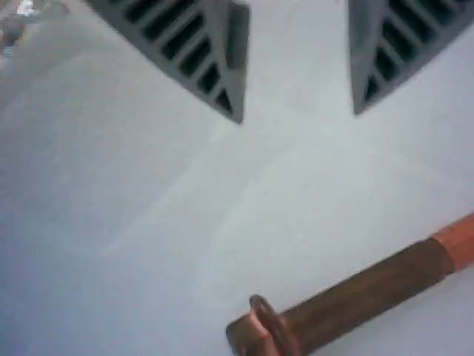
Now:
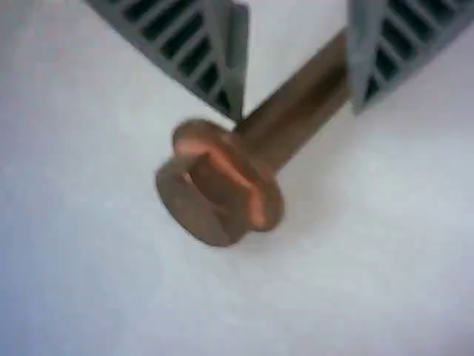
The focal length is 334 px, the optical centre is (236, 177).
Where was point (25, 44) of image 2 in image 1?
out of view
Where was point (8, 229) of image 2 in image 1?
out of view
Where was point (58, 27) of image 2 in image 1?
out of view
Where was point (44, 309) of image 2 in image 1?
out of view
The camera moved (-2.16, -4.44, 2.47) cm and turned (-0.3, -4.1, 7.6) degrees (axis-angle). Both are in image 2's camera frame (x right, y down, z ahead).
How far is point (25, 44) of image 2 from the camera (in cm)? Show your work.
Match in image 1: out of view, so can't triangulate
Estimated depth ≈ 13.5 cm
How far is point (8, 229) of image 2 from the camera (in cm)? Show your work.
Match in image 1: out of view, so can't triangulate
Estimated depth ≈ 17.0 cm
